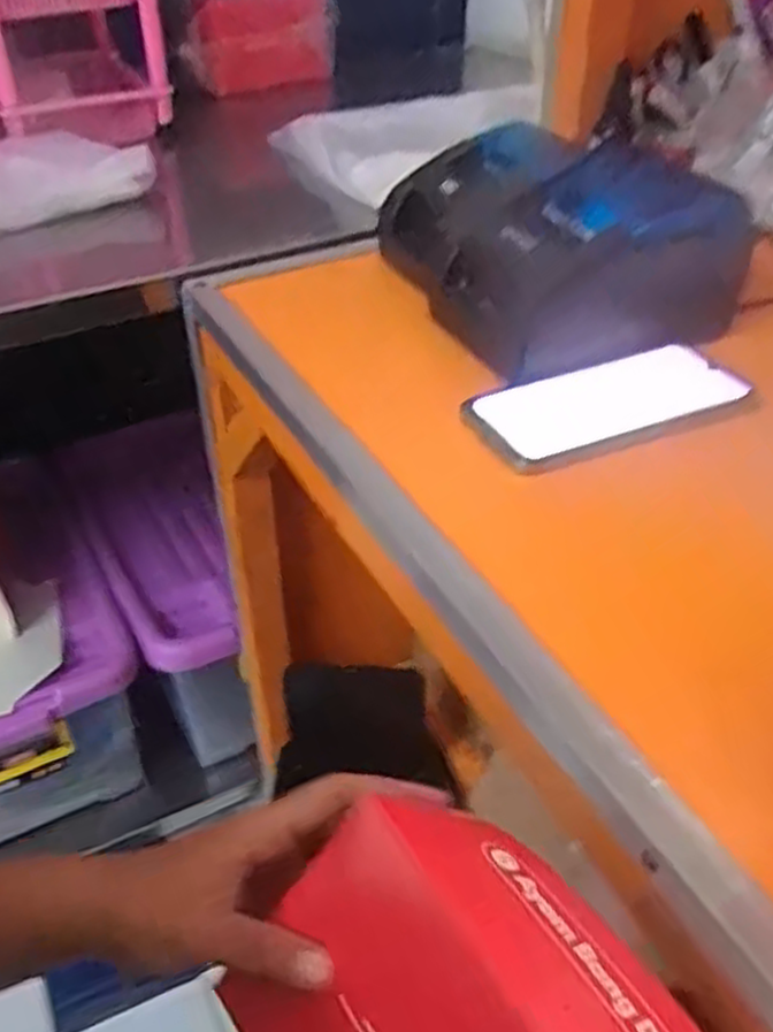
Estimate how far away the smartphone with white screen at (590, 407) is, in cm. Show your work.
Endpoints: (485, 441), (738, 375)
Physical size ≈ 16.3 cm
Size in the image = √((738 - 485)² + (441 - 375)²) = 261 px
Focal length ≈ 870 px
Distance = focal length × physical size / size in the image = 870 × 16.3 / 261 = 54.3 cm
